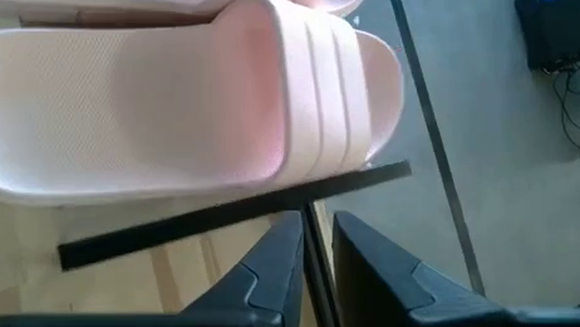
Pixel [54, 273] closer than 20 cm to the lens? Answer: no
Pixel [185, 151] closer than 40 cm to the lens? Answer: yes
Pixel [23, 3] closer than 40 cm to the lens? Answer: yes
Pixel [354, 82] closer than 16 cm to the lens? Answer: no
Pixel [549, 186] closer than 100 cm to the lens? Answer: no
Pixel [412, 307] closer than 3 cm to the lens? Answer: no
